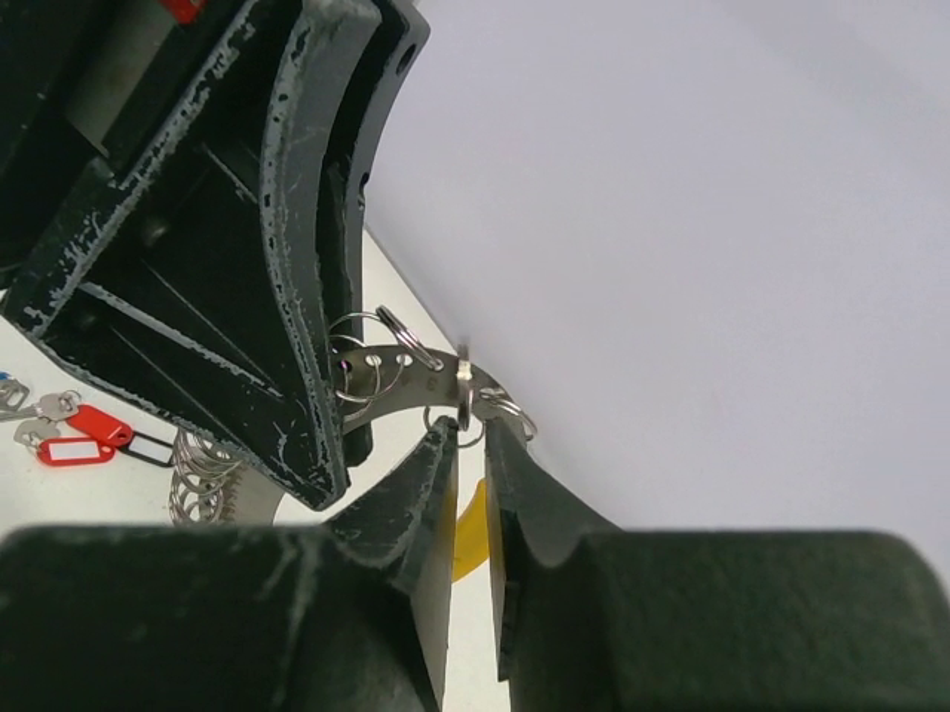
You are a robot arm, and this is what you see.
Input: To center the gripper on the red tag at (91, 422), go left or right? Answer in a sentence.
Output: Pretty sure it's left.
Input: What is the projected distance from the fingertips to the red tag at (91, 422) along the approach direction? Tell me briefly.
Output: 157 mm more.
